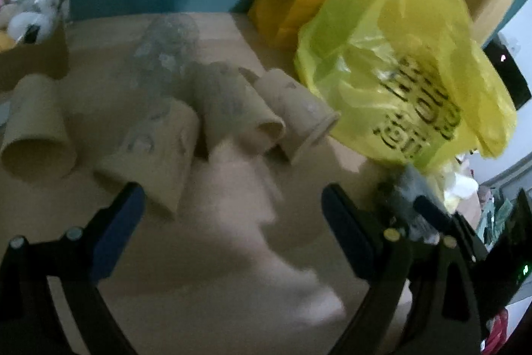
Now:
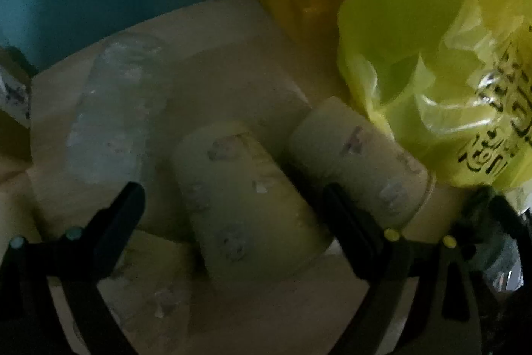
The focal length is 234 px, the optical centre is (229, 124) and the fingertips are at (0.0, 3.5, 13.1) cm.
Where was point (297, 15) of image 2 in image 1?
[274, 31]
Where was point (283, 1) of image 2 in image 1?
[267, 22]
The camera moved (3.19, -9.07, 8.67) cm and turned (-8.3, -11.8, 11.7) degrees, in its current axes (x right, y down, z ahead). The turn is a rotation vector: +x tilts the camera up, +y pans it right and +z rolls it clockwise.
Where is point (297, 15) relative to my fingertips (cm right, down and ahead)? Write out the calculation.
Same point in image 1: (274, 31)
Lens distortion: large, but it has little effect on this depth
Corrected for the turn = (274, 31) rotated by (8.3, 11.8, -11.7) degrees = (305, -32)
Disparity in y = -32 - 15 = -47 px
Pixels from centre = -32 - 124 = -156 px
Depth = (focal length * move down - pixels from centre * move ahead) / disparity = (234 * (-9.07) - (-156) * 8.67) / (-47) = (-2122.38 - (-1352.52)) / (-47) = -769.86 / (-47) = 16.4 cm
Right of the camera ≈ 5.3 cm
Down from the camera ≈ -8.6 cm
Offset = (right, down, depth) - fingertips = (5.3, -8.6, 16.4) - (0.0, 3.5, 13.1) = (5.3, -12.1, 3.3) cm
If I closed now, would that point be between the fingertips? no
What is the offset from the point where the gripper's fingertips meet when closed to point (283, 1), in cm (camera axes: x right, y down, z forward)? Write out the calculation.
Same point in image 1: (267, 22)
Lens distortion: large, but it has little effect on this depth
Corrected for the turn = (267, 22) rotated by (8.3, 11.8, -11.7) degrees = (295, -40)
Disparity in y = -40 - 1 = -41 px
Pixels from centre = -40 - 124 = -164 px
Depth = (focal length * move down - pixels from centre * move ahead) / disparity = (234 * (-9.07) - (-164) * 8.67) / (-41) = (-2122.38 - (-1421.88)) / (-41) = -700.5 / (-41) = 17.1 cm
Right of the camera ≈ 4.5 cm
Down from the camera ≈ -10.2 cm
Offset = (right, down, depth) - fingertips = (4.5, -10.2, 17.1) - (0.0, 3.5, 13.1) = (4.5, -13.7, 4.0) cm
If I closed now, would that point be between the fingertips? no
